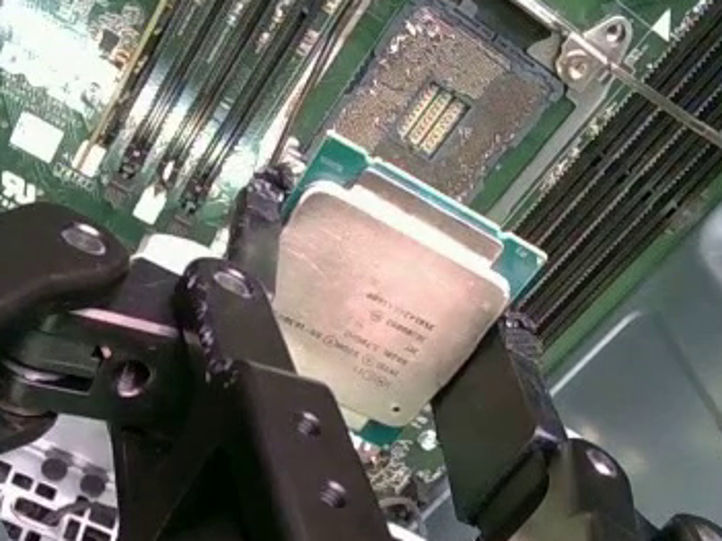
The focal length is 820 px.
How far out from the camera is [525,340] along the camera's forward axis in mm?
150

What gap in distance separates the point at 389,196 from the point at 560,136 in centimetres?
11.7

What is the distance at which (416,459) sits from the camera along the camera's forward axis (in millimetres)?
310

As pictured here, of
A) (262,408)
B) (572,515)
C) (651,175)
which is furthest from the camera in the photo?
(651,175)

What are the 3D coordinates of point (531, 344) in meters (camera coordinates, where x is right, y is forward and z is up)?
(0.031, 0.150, -0.014)

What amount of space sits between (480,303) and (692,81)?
13.0 centimetres

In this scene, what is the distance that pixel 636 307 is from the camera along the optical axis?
27.0cm

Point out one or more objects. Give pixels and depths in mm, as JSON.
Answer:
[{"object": "thin metal lever", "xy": [686, 122], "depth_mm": 244}, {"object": "cpu", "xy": [398, 289], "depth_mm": 144}]

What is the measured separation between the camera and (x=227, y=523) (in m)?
0.08

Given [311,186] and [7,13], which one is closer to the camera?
[311,186]

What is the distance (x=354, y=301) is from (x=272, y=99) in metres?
0.11

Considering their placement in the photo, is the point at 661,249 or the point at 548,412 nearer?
the point at 548,412

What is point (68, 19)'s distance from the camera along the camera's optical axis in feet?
0.74

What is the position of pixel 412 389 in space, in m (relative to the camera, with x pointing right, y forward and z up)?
(0.010, 0.156, -0.023)

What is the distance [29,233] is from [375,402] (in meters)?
0.08

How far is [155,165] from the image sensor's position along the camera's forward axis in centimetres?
23.9

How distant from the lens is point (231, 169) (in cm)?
24.7

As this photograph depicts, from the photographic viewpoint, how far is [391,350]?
0.494 feet
